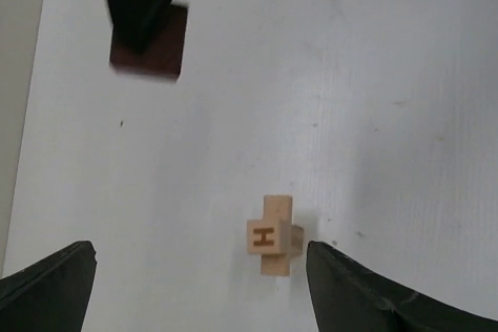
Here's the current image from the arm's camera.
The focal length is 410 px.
> If the hand keeps moving straight where it points, how far until the fingertips are level with the dark reddish-brown block at (162, 58)? Use a full sentence.
The forward offset of the dark reddish-brown block at (162, 58) from the gripper's fingertips along the gripper's pointing direction is 72 millimeters.
> Is the dark reddish-brown block at (162, 58) on the gripper's right or left side? Use a full sentence.
With the gripper as reference, the dark reddish-brown block at (162, 58) sits to the left.
